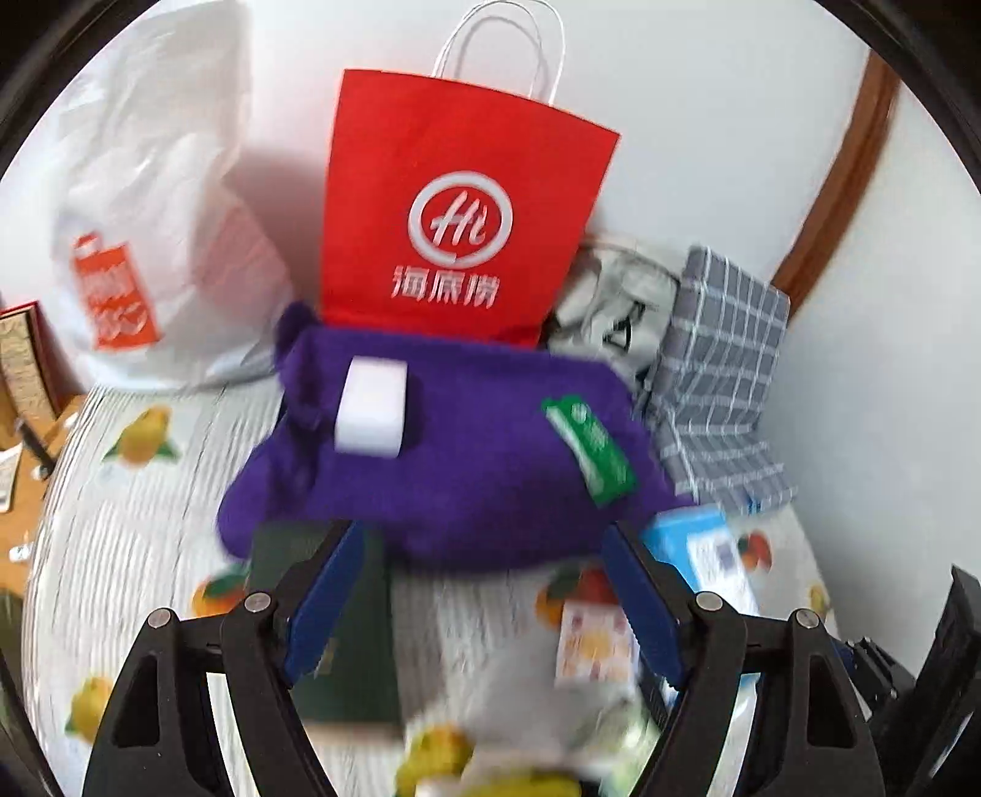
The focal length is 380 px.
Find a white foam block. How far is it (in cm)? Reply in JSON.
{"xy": [369, 424], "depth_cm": 26.7}
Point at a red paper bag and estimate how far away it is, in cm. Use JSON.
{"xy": [461, 192], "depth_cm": 25.5}
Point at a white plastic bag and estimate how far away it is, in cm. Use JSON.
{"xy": [175, 289], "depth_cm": 17.8}
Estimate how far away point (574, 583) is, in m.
0.27
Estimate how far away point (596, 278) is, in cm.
37.0
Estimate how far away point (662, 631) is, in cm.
6.8
